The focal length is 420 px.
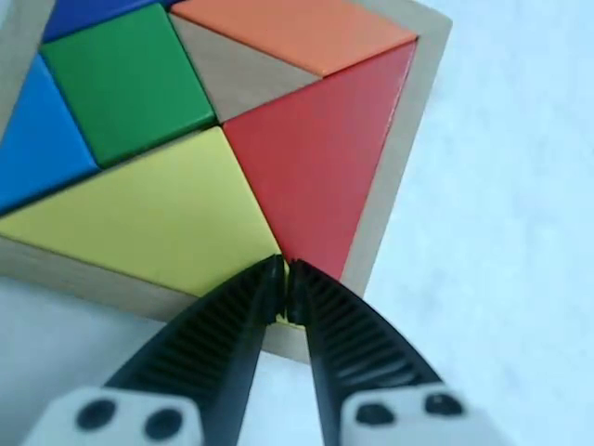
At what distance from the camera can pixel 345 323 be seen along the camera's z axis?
0.10 meters

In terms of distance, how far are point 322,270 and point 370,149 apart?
0.04m

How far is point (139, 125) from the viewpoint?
0.386 ft

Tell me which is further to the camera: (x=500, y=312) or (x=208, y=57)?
(x=500, y=312)

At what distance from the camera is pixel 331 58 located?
12.9 centimetres

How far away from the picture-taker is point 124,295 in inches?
4.63

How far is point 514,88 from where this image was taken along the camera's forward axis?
15.1 centimetres

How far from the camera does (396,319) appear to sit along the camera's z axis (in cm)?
14.0

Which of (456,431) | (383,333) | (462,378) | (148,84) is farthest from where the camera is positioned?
(462,378)

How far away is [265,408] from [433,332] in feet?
0.20

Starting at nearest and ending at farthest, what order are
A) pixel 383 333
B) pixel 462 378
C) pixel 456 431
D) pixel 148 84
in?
pixel 456 431, pixel 383 333, pixel 148 84, pixel 462 378

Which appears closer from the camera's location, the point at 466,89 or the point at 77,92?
the point at 77,92

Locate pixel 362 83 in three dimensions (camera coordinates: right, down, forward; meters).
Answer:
(0.018, -0.044, 0.132)

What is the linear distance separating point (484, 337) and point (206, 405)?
10.5 centimetres

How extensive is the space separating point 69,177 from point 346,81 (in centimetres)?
8.5

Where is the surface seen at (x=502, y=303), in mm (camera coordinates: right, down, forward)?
(70, 28, 148)

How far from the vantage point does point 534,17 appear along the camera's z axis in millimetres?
153

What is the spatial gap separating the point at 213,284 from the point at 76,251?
1.49 inches

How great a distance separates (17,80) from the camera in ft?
0.37

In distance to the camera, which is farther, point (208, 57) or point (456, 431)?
point (208, 57)

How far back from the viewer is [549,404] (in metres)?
0.15

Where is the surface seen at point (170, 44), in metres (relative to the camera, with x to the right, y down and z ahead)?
(-0.038, -0.051, 0.120)

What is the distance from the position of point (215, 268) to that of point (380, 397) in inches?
2.48
